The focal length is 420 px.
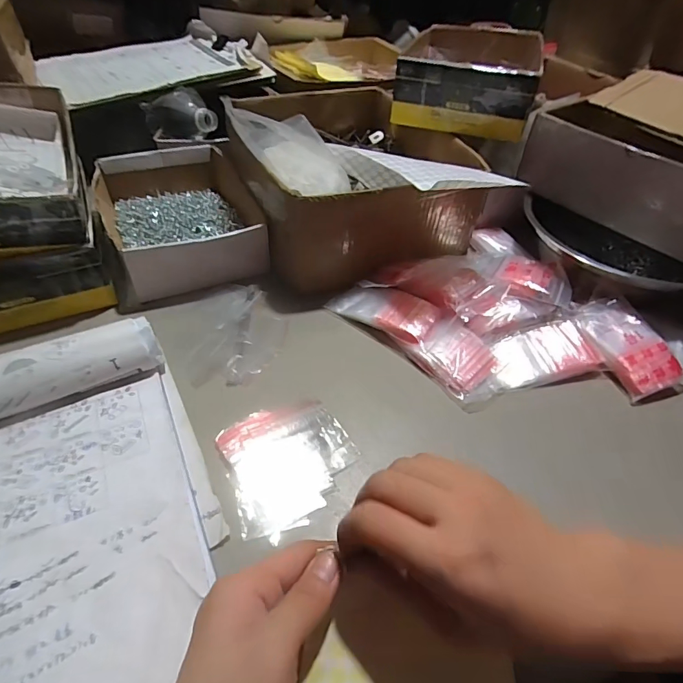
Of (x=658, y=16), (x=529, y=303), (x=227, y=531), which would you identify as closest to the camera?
(x=227, y=531)

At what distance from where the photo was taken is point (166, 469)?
0.330 metres

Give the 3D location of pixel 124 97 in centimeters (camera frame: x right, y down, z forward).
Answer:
(-31.2, -35.0, 60.7)

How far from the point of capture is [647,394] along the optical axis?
1.318 ft

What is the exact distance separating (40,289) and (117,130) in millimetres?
327

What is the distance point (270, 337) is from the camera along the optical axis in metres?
0.443

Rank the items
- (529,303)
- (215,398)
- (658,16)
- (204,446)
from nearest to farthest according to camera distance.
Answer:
1. (204,446)
2. (215,398)
3. (529,303)
4. (658,16)

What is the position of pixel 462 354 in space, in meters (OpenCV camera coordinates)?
(0.120, 0.013, 0.420)

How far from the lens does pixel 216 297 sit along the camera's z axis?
1.581 ft

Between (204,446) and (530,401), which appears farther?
(530,401)

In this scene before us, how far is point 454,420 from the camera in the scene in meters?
0.379

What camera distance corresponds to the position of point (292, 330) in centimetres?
45.2

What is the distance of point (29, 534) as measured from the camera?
0.965 feet

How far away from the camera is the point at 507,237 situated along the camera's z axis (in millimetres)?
591

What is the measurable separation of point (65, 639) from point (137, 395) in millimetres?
177

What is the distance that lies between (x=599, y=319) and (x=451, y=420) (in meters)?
0.212

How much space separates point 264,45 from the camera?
764mm

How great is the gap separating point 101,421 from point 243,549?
16.3cm

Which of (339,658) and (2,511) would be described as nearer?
(339,658)

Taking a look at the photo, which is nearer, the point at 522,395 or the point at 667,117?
the point at 522,395

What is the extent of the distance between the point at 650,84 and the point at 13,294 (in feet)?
2.581

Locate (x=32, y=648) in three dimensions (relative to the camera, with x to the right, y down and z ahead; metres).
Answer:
(-0.183, 0.181, 0.250)

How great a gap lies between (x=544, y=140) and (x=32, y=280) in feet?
1.967
